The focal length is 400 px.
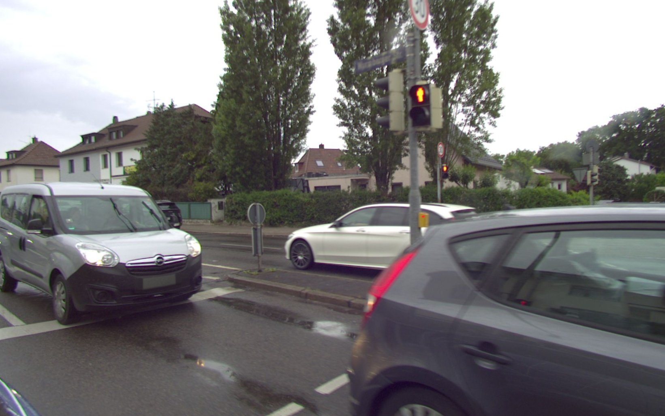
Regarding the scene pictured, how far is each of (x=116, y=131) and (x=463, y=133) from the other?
3717 centimetres

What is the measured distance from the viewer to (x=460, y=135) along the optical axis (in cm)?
1860

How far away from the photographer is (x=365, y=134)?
18.9 meters

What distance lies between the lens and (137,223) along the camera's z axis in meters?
7.17

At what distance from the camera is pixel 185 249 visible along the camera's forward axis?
220 inches

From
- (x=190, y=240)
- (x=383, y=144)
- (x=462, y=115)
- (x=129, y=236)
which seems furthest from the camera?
(x=462, y=115)

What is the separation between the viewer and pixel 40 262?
18.1 ft

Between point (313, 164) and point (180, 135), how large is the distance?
2780cm

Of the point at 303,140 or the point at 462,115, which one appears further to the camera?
the point at 303,140

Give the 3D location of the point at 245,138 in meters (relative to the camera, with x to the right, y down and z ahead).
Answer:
(-4.73, -3.67, 22.12)

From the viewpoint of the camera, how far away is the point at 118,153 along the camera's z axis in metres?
39.6

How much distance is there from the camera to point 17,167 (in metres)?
54.3

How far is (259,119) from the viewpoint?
1970cm

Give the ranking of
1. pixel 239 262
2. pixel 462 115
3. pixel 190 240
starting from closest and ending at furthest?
pixel 190 240
pixel 239 262
pixel 462 115

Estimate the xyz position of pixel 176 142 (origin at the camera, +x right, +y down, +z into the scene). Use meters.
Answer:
(-10.22, -4.17, 26.68)

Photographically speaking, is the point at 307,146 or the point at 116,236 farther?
the point at 307,146

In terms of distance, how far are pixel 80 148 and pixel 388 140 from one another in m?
43.0

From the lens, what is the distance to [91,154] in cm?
4175

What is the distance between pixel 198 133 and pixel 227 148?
23.3ft

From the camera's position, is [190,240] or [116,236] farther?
[190,240]

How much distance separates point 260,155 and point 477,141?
10.8 meters

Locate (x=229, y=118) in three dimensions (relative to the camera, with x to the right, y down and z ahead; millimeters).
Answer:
(-5272, -4433, 20683)

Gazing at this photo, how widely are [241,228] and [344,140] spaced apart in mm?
7002
